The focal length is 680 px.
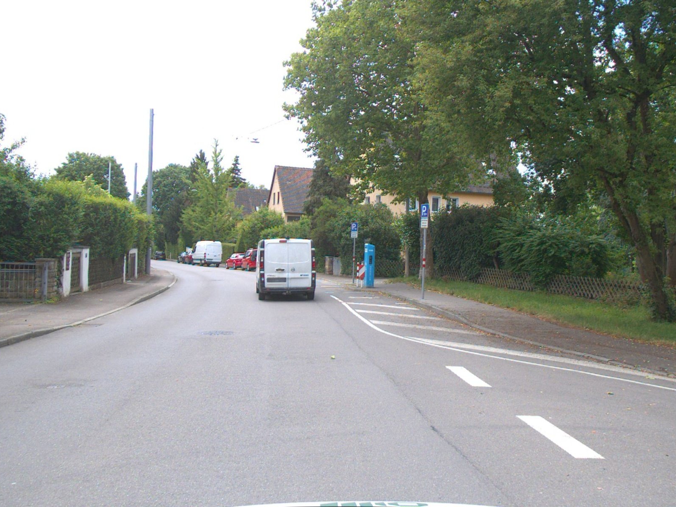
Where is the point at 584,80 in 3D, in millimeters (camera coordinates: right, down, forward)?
(4686, -3138, 12924)

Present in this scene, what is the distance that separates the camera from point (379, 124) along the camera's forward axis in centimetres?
3094

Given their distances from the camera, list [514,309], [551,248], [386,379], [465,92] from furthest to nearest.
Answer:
[551,248], [514,309], [465,92], [386,379]

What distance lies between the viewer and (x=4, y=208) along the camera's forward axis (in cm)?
1798

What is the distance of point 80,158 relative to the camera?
76500 millimetres

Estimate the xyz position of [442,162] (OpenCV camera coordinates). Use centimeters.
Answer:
(464, -382, 3019)

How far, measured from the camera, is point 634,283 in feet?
72.3

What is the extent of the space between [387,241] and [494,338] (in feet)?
96.7

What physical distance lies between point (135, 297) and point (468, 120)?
12315 millimetres

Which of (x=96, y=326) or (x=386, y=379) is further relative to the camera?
(x=96, y=326)

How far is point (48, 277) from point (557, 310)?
540 inches

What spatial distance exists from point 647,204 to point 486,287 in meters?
12.0

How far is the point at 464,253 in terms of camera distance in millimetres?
31204

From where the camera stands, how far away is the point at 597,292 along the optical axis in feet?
77.9

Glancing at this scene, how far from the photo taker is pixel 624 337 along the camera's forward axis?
1316 centimetres

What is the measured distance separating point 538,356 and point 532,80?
4.82 metres

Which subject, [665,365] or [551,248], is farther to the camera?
[551,248]

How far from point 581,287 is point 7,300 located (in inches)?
735

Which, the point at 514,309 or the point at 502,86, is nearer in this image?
the point at 502,86

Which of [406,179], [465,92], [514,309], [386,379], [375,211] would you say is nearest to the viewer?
[386,379]

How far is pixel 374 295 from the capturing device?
83.6 ft

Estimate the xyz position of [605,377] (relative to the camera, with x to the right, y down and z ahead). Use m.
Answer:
(3.68, 1.63, 9.39)

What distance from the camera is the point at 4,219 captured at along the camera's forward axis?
18.6 metres
